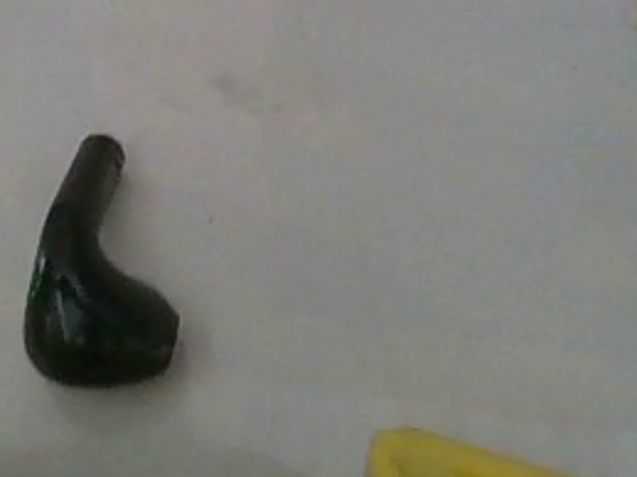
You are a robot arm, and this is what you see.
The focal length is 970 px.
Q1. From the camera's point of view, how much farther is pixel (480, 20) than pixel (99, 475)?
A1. ~31 mm.

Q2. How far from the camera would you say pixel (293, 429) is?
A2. ~106 mm.

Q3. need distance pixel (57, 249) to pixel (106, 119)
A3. ~25 mm.

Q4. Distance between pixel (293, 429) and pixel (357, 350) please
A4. ~11 mm.

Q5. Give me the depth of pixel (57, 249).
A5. ~106 mm.

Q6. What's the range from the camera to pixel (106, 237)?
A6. ~116 mm.

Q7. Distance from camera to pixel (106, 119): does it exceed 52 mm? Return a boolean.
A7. True

